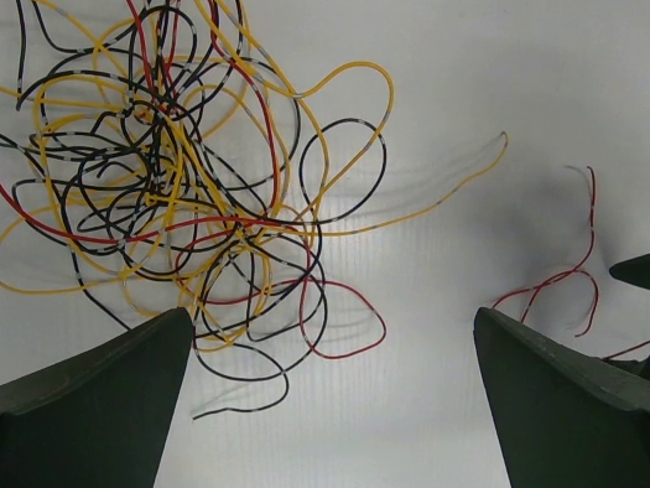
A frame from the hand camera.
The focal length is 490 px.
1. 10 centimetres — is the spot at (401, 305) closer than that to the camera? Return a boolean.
false
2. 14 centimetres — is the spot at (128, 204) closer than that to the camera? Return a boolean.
false
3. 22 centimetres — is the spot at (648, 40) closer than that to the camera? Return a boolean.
false
